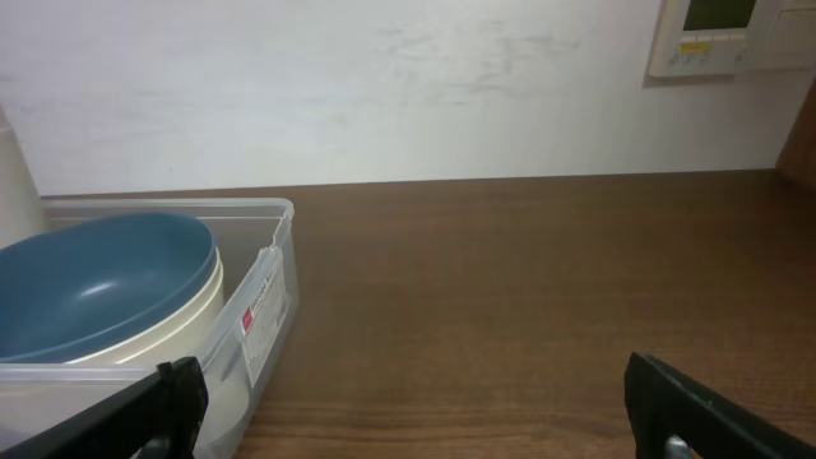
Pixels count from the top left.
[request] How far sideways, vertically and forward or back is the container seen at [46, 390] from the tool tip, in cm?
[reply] Head 17.2 cm left, 8.1 cm down and 7.3 cm forward.
